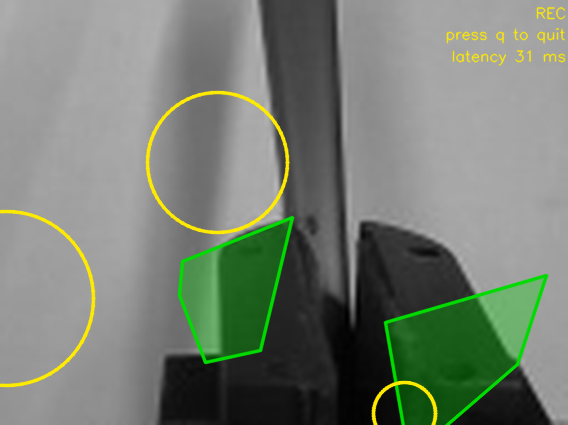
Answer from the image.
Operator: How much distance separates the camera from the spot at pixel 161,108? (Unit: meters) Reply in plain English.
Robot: Approximately 0.183 m.
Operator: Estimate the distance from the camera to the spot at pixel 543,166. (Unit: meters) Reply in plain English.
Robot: Around 0.183 m.
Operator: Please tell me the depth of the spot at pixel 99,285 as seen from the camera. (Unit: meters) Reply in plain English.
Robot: 0.164 m or so.
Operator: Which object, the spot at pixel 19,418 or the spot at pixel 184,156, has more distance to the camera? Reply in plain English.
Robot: The spot at pixel 184,156, by depth.
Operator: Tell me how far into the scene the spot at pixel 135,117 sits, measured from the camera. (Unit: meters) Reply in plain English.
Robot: It's 0.182 m away.
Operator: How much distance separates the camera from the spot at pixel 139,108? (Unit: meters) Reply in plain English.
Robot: The spot at pixel 139,108 sits about 0.183 m away.
